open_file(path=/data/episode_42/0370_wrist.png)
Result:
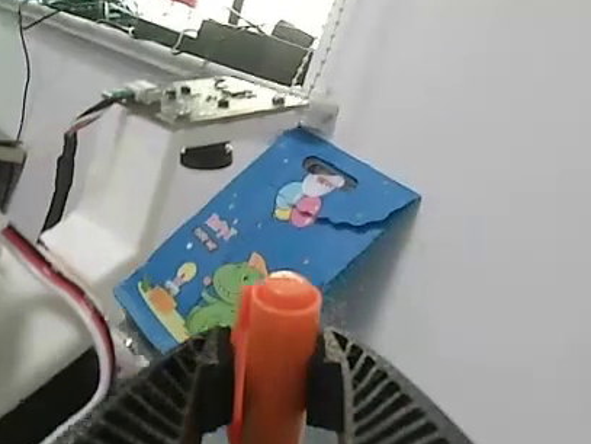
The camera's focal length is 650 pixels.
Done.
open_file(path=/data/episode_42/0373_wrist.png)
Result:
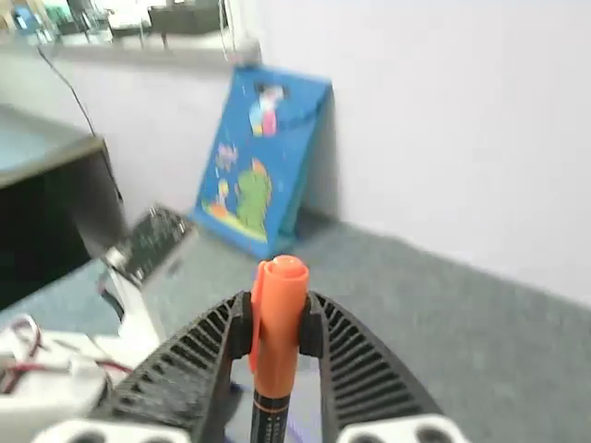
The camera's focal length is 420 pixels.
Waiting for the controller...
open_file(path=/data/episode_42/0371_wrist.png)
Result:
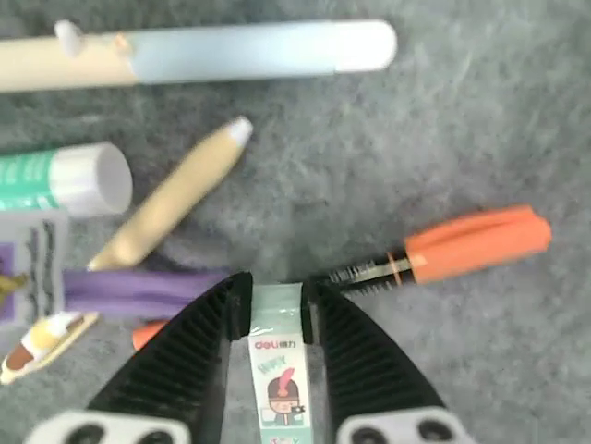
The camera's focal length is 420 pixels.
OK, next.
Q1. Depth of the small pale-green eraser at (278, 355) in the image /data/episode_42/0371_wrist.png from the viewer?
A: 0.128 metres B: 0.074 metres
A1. A

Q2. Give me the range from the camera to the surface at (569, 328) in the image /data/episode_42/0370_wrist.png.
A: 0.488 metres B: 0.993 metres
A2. A

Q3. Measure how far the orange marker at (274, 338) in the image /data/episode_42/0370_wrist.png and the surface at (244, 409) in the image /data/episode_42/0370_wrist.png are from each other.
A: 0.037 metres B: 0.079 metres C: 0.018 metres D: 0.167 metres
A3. C

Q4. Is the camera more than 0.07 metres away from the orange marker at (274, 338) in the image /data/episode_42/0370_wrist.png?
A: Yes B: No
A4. A

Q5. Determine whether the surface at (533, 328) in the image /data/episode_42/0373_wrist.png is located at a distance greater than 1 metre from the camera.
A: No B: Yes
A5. A

